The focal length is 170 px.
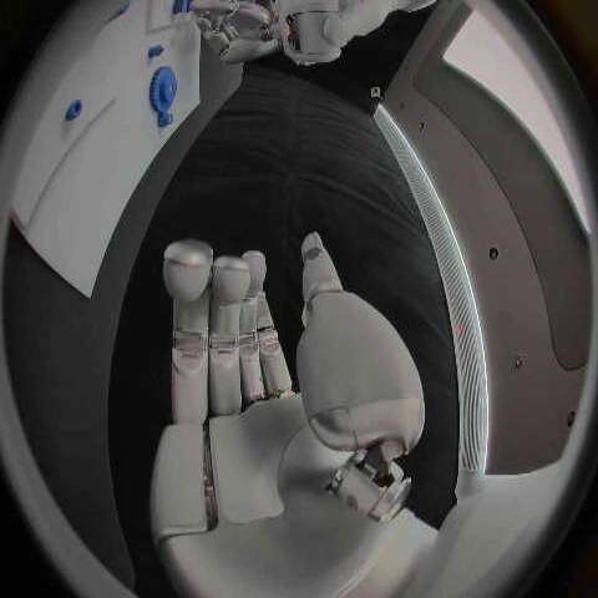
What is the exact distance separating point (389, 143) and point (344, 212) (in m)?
1.487

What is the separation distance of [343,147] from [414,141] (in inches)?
35.88

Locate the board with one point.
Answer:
[75,163]

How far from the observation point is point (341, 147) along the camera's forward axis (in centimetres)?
112.5

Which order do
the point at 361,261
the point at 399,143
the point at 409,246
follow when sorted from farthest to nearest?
1. the point at 399,143
2. the point at 409,246
3. the point at 361,261

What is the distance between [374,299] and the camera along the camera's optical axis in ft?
2.619

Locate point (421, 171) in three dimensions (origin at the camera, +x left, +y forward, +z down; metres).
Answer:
(-1.232, 1.173, -0.986)

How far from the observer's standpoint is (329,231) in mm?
846

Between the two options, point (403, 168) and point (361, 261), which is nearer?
point (361, 261)

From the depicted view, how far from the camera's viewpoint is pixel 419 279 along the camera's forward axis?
963 mm

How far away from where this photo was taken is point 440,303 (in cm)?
97.3

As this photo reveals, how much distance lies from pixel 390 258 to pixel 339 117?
1336 mm

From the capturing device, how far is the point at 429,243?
116.3 centimetres

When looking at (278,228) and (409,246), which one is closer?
(278,228)

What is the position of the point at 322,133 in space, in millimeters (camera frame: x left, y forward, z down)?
(-220, 1098, -1059)

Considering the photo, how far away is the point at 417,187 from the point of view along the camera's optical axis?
1243 millimetres

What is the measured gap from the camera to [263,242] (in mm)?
735

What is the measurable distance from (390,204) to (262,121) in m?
1.084
